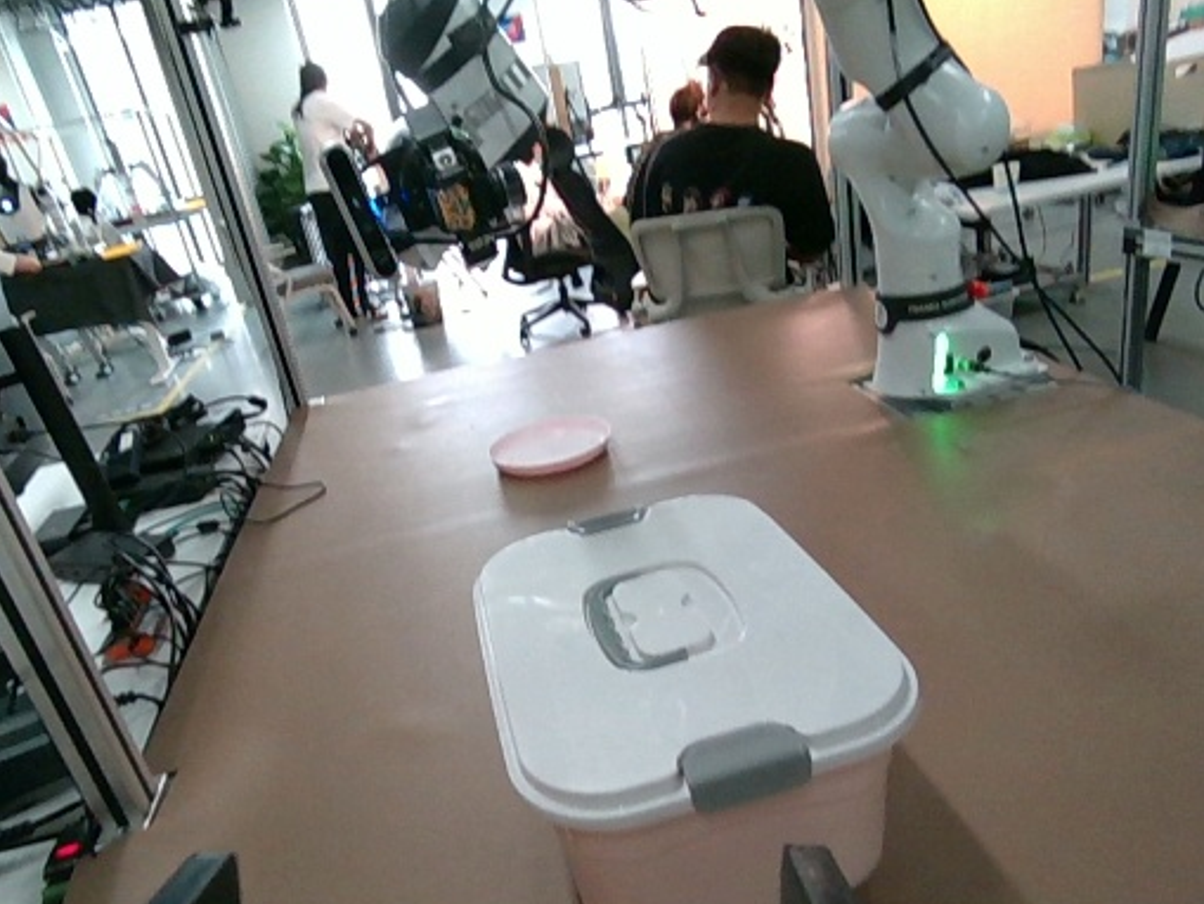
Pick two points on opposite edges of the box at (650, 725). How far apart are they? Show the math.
Actual size ≈ 23.1 cm
Edge pixels: (510, 770), (896, 649)
Apparent size = sqrt((896 - 510)^2 + (770 - 649)^2) = 405 px
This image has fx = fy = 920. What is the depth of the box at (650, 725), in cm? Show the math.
Distance = focal length * actual size / apparent size = 920 * 23.1 / 405 = 52.5 cm
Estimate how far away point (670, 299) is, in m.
2.730
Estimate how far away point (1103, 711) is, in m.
0.662
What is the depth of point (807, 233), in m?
2.605
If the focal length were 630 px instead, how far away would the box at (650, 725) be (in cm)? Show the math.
Distance = focal length * actual size / apparent size = 630 * 23.1 / 405 = 35.9 cm
